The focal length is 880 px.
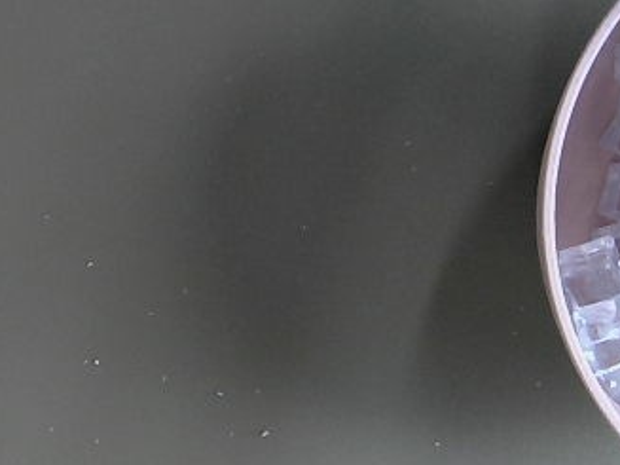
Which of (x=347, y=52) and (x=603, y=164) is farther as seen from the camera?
(x=347, y=52)

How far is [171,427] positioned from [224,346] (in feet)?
0.13

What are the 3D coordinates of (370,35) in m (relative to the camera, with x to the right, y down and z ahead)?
(0.024, -0.078, 0.348)

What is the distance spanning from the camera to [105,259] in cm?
35.0

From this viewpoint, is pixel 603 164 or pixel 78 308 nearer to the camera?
pixel 603 164

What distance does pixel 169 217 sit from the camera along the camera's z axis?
0.35 m

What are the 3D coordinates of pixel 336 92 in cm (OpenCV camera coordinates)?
(1.0, -5.6, 34.8)

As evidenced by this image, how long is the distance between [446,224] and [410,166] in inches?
1.07

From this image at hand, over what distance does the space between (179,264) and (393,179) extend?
92 millimetres

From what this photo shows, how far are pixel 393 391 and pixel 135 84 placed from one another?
0.16 metres

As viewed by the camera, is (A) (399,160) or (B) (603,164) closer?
(B) (603,164)

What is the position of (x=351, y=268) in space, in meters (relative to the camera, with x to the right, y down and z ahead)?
(0.016, 0.014, 0.348)

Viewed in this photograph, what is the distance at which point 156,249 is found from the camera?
0.35 m

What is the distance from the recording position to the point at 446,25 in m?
0.35

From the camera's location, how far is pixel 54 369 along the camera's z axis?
1.150 ft

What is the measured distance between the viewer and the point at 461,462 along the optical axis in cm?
34.7

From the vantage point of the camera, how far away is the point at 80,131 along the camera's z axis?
0.35m

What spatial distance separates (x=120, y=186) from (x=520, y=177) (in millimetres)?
159

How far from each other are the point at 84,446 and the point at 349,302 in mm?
122

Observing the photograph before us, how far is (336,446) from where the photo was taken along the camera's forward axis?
1.142ft

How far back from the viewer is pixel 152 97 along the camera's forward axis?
350 millimetres
